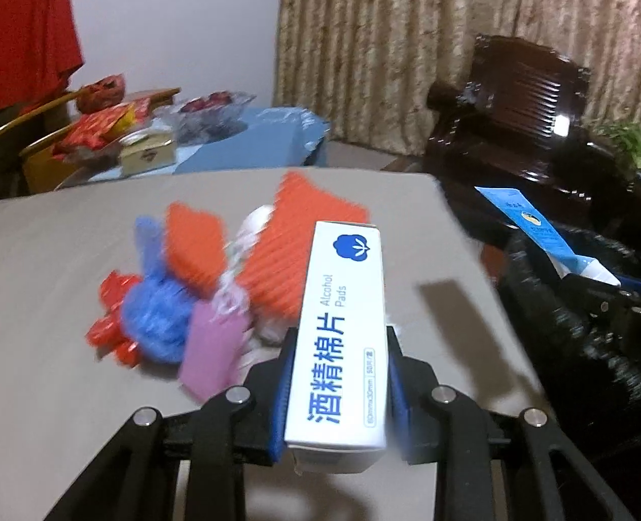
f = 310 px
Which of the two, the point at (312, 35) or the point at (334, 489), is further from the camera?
the point at (312, 35)

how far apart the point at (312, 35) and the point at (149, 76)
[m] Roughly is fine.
roughly 1.26 metres

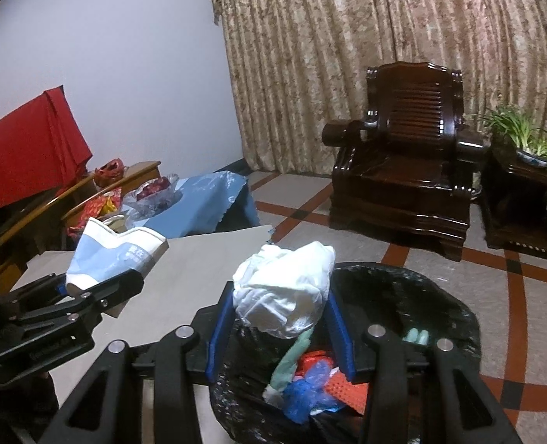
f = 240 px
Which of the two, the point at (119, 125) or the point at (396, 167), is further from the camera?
the point at (119, 125)

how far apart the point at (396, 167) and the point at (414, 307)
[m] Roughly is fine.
roughly 1.11 metres

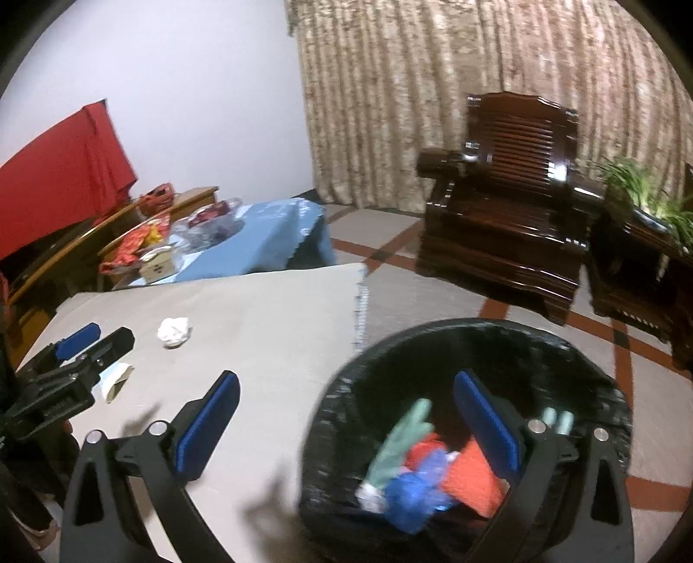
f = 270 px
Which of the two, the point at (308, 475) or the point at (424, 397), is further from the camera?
the point at (424, 397)

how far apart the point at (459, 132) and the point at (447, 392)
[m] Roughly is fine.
roughly 1.80 metres

